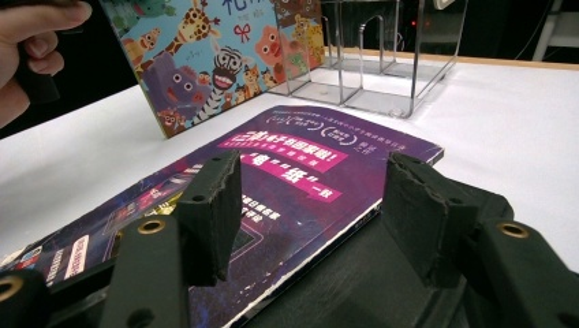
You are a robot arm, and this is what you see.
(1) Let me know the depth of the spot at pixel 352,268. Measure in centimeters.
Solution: It's 13.5 centimeters away.
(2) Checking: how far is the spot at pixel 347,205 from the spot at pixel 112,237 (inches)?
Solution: 5.7 inches
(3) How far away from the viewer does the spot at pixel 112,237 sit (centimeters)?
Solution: It's roughly 18.4 centimeters from the lens.
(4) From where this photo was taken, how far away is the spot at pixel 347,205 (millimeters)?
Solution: Close to 157 millimeters.
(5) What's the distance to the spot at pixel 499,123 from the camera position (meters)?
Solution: Around 0.272 meters.
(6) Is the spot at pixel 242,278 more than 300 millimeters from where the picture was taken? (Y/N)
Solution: N.
